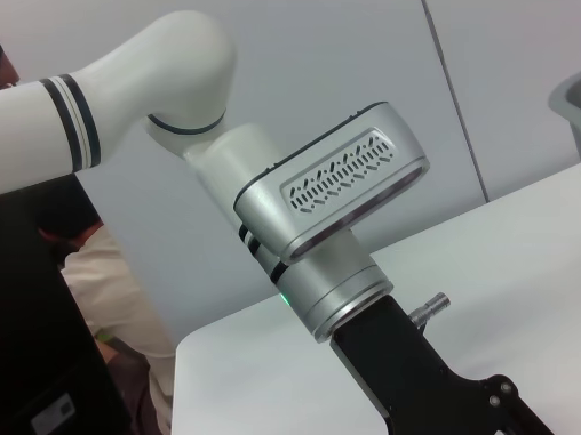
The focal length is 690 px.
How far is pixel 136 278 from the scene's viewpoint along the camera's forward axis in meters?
0.760

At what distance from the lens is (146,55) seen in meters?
0.427

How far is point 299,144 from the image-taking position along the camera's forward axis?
718 mm

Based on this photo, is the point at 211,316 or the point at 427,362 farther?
the point at 211,316

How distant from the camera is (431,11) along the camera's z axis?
0.678 m

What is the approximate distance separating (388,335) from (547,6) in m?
0.440

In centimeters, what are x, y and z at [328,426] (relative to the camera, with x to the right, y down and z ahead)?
(2.9, 15.9, 52.7)

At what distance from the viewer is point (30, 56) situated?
0.656 meters

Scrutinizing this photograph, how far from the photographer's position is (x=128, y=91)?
425 millimetres

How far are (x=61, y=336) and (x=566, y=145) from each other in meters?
0.582

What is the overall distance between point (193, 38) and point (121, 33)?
25.2cm

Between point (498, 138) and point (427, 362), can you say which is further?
point (498, 138)

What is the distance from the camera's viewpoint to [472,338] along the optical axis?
21.66 inches

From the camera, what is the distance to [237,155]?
429 mm

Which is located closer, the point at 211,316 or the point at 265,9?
the point at 265,9

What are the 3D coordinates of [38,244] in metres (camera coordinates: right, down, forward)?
(-0.264, 0.029, 0.723)

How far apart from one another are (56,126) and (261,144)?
12.3cm
